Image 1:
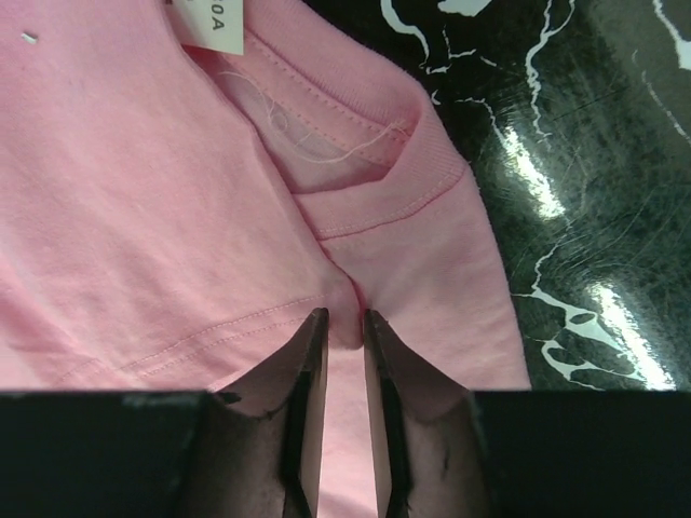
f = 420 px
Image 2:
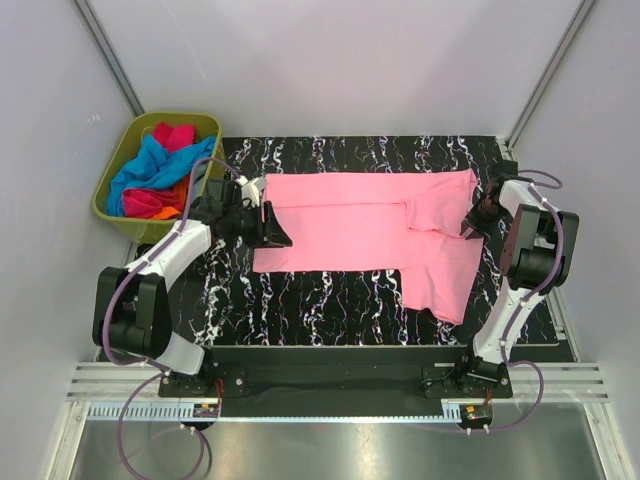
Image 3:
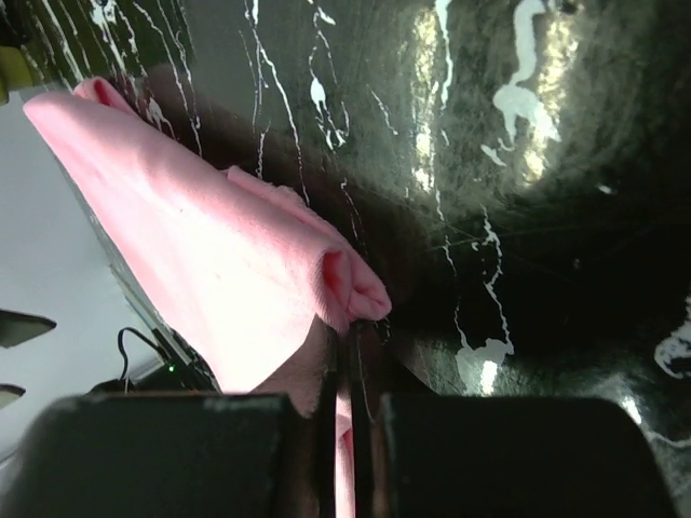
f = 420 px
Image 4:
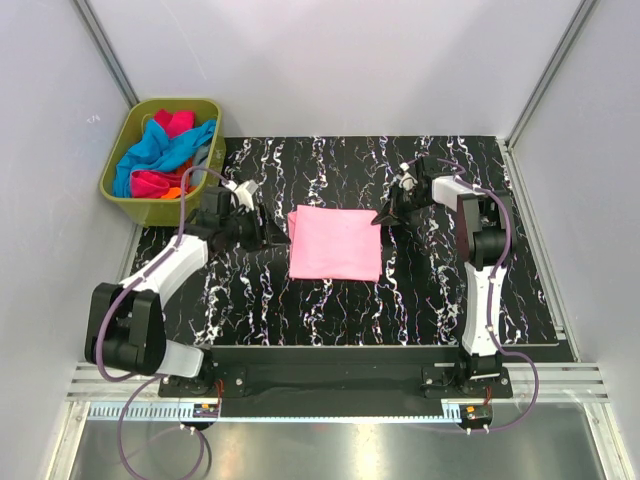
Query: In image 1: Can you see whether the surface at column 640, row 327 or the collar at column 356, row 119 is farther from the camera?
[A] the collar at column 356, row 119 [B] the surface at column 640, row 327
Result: [B]
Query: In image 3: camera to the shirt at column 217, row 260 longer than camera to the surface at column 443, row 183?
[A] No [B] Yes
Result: [B]
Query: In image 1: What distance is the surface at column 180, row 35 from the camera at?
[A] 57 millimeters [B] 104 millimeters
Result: [B]
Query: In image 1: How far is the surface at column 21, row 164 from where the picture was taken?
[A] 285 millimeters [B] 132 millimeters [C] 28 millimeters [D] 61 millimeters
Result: [B]
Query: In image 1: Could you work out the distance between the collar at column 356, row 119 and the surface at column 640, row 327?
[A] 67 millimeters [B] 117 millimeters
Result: [B]
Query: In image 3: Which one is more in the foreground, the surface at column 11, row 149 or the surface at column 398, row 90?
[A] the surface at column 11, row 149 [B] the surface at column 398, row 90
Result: [B]
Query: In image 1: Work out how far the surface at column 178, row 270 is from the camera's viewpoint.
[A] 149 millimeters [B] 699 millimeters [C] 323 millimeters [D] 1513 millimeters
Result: [A]
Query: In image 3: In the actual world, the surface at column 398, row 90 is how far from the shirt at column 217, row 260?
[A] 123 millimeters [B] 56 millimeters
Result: [A]
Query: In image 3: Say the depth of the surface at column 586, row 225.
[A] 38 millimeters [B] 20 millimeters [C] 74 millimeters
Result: [C]
